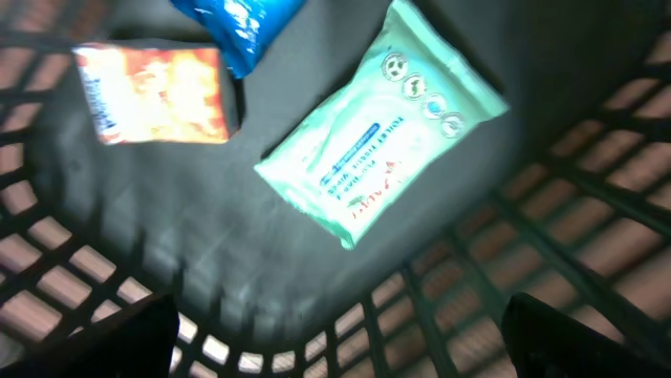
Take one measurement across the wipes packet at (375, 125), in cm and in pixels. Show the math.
Real size ≈ 13.6 cm
Opposite edges: (293, 205), (455, 50)
Size in pixels = √((455 - 293)² + (205 - 50)²) = 224 px
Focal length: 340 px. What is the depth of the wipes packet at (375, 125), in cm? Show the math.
Distance = focal length × real size / size in pixels = 340 × 13.6 / 224 = 20.6 cm
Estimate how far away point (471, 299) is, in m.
0.181
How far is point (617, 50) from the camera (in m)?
0.200
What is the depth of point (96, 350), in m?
0.069
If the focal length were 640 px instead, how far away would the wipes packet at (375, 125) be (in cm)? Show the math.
Distance = focal length × real size / size in pixels = 640 × 13.6 / 224 = 38.9 cm
